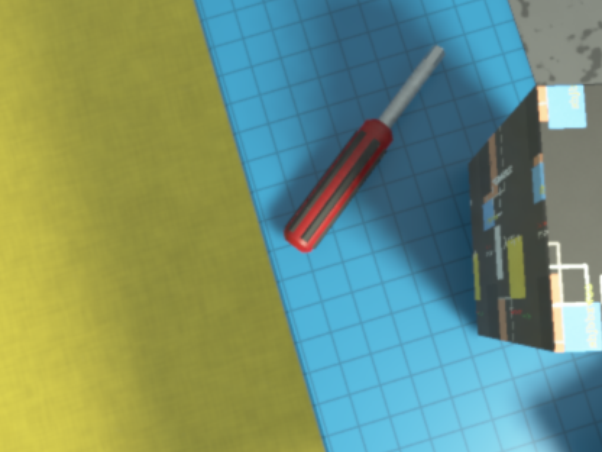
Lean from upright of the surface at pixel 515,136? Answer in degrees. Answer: 0
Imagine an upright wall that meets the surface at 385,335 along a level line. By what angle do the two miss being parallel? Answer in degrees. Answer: 90
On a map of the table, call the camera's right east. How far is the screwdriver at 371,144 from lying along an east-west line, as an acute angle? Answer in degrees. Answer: 53
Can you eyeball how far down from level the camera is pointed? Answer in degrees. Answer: 82
